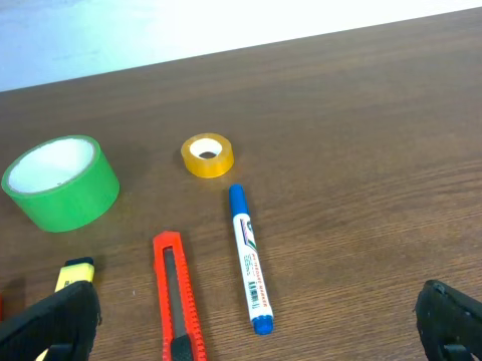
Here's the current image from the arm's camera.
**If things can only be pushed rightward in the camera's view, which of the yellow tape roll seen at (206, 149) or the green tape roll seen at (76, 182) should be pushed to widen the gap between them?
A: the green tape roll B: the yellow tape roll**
B: the yellow tape roll

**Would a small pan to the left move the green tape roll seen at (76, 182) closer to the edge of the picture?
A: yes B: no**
B: no

